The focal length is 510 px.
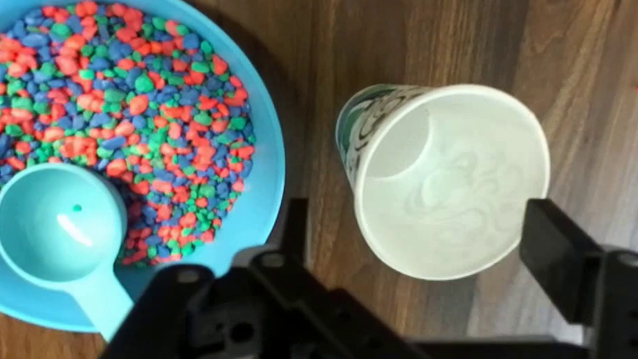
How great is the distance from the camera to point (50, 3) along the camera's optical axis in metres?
0.229

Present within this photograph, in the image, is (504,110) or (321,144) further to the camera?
(321,144)

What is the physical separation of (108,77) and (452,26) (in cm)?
20.1

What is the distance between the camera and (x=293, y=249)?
0.127m

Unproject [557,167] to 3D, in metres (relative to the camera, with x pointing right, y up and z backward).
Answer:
(0.169, 0.009, -0.359)

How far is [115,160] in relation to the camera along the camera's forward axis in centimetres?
25.8

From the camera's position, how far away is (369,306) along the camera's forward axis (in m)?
0.368

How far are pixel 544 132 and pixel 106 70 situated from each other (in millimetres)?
278

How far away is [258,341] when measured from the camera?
0.119 meters

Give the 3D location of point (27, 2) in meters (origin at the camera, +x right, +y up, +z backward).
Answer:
(-0.128, 0.078, -0.223)

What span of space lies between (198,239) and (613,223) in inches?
12.06

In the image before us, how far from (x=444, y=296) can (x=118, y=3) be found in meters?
0.288

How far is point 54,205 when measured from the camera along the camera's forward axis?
0.262m

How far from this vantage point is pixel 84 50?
0.235 m

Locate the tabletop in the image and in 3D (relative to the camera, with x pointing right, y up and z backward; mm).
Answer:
(318, 3), at (0, 102, -292)

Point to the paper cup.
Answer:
[453,182]

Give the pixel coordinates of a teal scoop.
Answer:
[59,225]

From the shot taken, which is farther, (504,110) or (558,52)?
(558,52)

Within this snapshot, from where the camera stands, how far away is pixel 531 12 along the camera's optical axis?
0.317m

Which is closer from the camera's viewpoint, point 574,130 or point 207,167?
point 207,167
